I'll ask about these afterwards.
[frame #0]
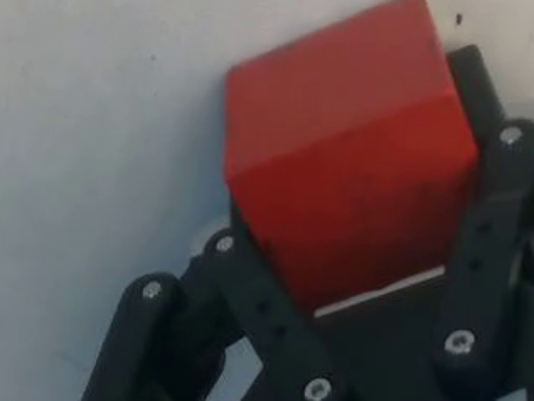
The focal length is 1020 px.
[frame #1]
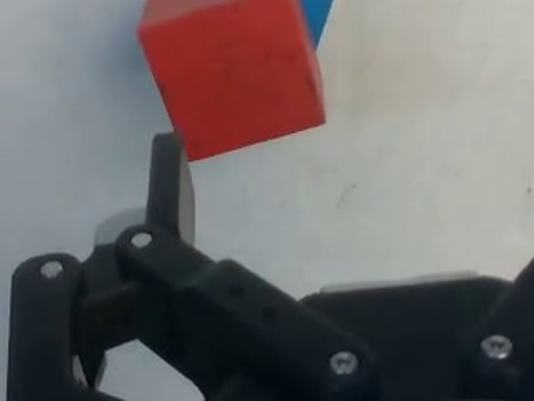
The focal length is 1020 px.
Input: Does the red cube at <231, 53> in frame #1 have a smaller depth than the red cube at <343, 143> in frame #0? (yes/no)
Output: no
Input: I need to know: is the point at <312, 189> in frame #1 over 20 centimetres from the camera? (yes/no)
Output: yes
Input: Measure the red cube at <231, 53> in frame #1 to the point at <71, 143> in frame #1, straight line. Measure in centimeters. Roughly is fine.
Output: 15 centimetres
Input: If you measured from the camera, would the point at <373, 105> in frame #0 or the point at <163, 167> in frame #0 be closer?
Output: the point at <373, 105> in frame #0
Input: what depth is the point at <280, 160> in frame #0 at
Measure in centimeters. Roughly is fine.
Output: 21 centimetres
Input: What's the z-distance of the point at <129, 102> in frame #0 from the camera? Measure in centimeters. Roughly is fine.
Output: 26 centimetres
